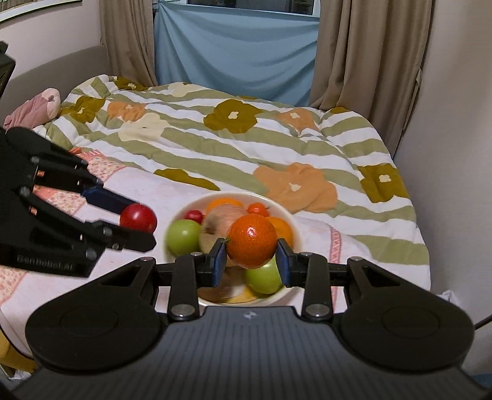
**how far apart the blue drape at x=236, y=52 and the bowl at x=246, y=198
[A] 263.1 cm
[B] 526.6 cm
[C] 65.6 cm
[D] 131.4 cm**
D

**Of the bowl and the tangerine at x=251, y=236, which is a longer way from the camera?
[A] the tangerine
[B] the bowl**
B

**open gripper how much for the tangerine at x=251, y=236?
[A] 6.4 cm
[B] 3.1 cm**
B

